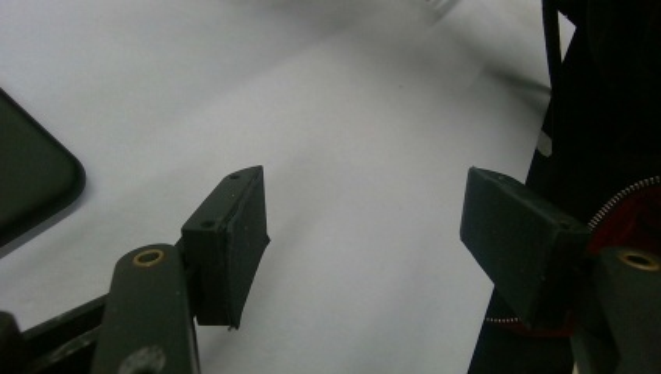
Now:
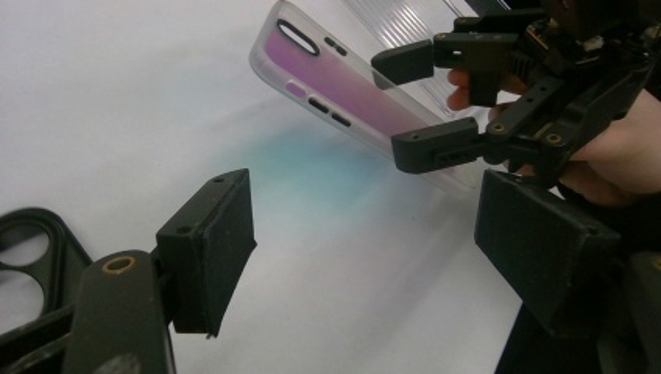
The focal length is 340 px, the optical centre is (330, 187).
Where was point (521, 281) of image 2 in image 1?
on the gripper
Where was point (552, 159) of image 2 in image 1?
moved
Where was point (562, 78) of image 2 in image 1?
out of view
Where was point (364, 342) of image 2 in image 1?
[365, 200]
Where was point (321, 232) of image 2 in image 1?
[301, 96]
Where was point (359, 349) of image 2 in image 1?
[361, 207]
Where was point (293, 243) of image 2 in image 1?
[270, 105]
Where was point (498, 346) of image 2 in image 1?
hidden
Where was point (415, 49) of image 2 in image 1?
moved
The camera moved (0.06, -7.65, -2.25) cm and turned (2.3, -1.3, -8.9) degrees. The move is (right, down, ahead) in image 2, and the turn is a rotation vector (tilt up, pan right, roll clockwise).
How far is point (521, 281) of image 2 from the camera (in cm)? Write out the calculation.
Same point in image 1: it moves with the camera, so can't triangulate
Depth ~ 8.2 cm
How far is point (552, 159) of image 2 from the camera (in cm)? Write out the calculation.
Same point in image 1: it moved, so can't triangulate
Depth ~ 14.5 cm
